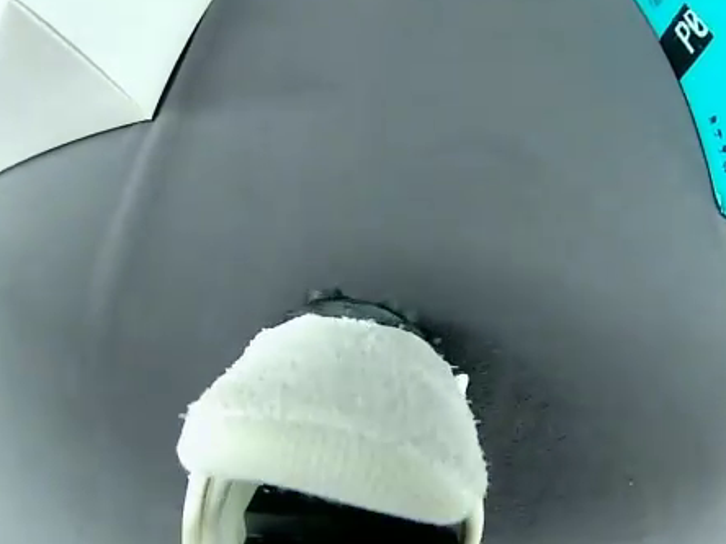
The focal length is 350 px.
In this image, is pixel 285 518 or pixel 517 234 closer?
pixel 285 518

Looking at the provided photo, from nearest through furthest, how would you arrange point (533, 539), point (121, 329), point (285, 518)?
point (285, 518), point (533, 539), point (121, 329)

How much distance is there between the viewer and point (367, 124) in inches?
6.44

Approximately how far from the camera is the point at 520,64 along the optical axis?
168mm

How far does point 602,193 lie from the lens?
0.152 metres

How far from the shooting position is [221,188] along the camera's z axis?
16.3 cm

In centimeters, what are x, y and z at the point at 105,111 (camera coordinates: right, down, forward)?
(-15.9, -11.0, 15.5)

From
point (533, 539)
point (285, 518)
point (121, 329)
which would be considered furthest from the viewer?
point (121, 329)

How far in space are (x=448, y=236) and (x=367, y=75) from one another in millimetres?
102

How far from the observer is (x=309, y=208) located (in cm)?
15.7

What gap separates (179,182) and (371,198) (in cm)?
10.5

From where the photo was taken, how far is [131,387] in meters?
0.148

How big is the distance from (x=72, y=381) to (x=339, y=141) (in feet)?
0.702

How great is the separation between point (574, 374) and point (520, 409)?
33mm

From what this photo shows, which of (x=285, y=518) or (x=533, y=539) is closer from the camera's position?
(x=285, y=518)

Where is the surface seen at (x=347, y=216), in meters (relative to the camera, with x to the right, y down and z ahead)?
(-0.007, -0.025, 0.156)

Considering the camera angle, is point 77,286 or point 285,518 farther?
point 77,286

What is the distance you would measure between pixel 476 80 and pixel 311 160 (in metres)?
0.104

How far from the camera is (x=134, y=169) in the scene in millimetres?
170

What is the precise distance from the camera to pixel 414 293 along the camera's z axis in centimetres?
14.8

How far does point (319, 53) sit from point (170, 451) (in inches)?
9.40

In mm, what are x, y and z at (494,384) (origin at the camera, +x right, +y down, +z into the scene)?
(59, 48, 139)

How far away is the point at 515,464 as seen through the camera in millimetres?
131
